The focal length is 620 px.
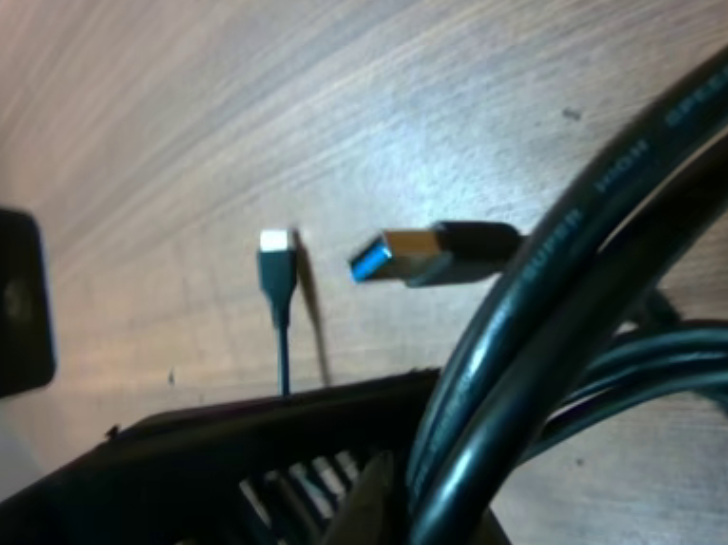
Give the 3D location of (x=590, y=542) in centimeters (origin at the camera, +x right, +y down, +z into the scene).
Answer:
(8.8, 10.5, 23.4)

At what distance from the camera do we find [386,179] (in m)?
0.282

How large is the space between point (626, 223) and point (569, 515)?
208mm

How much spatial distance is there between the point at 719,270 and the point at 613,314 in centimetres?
15.1

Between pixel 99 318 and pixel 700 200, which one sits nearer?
pixel 700 200

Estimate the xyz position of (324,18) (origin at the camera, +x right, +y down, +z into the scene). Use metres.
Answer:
(-0.019, -0.122, 0.296)

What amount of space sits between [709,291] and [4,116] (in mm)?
666

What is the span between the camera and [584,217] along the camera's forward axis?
0.063 meters

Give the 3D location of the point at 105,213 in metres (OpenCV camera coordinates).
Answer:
(-0.203, -0.047, 0.505)

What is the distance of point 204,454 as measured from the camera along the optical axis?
0.390 feet

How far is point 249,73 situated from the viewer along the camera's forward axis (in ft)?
1.129

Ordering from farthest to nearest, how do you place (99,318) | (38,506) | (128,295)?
(99,318)
(128,295)
(38,506)

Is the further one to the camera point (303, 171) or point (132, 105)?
point (132, 105)

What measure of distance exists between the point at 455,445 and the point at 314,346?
0.900ft

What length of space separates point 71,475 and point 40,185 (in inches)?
21.72

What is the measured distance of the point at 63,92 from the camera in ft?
1.728

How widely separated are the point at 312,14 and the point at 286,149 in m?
0.069

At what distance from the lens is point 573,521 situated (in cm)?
23.8

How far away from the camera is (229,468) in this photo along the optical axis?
12.0 cm

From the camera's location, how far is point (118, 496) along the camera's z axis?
0.376 ft

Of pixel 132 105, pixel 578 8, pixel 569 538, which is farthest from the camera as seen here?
pixel 132 105

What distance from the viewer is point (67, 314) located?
59.6cm

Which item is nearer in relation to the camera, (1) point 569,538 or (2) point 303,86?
(1) point 569,538
